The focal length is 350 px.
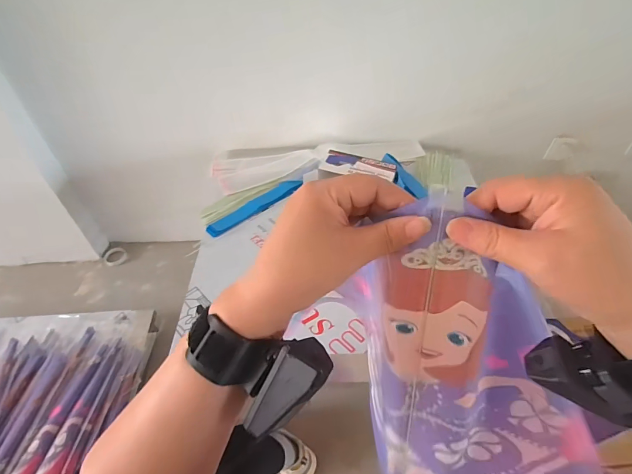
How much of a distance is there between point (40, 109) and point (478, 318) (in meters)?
1.35

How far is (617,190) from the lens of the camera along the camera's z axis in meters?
1.32

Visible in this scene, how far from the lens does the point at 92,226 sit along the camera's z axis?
53.63 inches

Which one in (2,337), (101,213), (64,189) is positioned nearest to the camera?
(2,337)

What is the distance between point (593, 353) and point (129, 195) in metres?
1.50

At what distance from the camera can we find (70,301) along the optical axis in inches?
52.70

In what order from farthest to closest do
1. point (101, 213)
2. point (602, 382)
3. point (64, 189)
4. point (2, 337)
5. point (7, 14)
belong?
point (101, 213) → point (64, 189) → point (2, 337) → point (7, 14) → point (602, 382)

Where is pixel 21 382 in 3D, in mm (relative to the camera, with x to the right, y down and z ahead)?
(-790, 391, 948)

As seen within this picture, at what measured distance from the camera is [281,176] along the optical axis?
105.7 centimetres

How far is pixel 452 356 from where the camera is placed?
0.30m

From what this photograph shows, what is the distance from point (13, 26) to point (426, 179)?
48.19 inches

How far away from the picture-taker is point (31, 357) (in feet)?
3.28

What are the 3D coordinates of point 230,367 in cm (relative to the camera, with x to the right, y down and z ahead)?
(-5.4, 8.3, 22.5)

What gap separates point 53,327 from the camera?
1.08m

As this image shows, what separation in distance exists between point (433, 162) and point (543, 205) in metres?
0.95

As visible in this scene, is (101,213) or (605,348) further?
(101,213)

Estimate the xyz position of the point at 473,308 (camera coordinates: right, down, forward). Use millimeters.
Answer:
(119, 54, 269)

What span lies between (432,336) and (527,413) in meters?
0.17

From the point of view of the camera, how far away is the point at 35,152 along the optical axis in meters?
1.13

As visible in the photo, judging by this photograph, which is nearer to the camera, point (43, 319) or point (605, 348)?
point (605, 348)

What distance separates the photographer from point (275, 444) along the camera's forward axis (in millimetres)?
822

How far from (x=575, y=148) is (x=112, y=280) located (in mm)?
1717

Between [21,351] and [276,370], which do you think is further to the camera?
[21,351]
